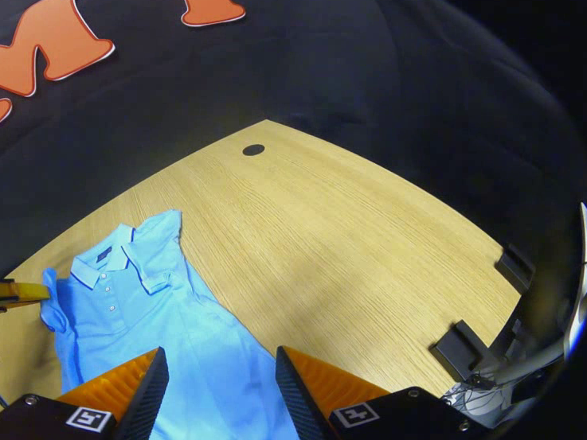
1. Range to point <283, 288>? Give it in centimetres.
Approx. 30.4 cm
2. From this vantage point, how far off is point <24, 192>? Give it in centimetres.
Approx. 32.8 cm
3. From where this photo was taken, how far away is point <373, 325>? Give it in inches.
Approx. 10.1 in
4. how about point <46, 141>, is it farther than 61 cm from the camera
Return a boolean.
False
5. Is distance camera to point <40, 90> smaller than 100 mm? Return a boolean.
False
